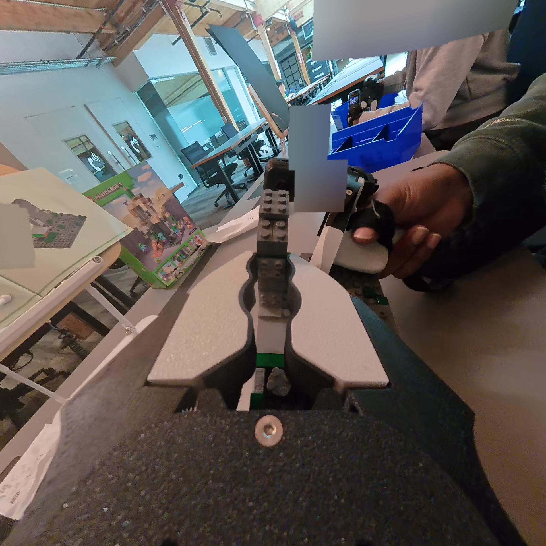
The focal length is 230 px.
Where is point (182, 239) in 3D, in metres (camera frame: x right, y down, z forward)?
(-0.247, -0.093, 0.630)

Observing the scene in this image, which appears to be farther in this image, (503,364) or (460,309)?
(460,309)

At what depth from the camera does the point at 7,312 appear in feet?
0.959

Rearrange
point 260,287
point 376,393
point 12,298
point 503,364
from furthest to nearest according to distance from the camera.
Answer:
point 12,298 → point 503,364 → point 260,287 → point 376,393

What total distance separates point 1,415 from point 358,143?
2.790 metres

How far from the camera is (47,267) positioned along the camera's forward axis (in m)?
0.333

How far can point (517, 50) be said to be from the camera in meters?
0.692

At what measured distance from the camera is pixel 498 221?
0.783 ft

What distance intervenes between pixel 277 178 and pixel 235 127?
17.908 ft

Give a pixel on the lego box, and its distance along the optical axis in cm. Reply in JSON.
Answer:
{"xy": [153, 224], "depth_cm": 57.5}

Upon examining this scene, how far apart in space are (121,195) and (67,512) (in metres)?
0.618

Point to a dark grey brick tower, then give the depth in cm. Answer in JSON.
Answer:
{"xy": [272, 233], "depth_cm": 11.6}

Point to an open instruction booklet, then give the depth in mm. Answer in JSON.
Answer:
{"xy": [53, 218], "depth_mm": 371}

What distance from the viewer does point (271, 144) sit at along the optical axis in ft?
15.914

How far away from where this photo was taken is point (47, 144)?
12.395ft

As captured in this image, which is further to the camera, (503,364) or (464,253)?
(464,253)

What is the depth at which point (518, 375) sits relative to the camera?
0.180 meters

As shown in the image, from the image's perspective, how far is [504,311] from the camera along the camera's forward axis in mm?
217

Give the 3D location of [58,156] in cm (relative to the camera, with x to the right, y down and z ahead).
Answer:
(-364.4, -198.5, 389.5)

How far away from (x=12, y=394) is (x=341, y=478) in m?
2.600
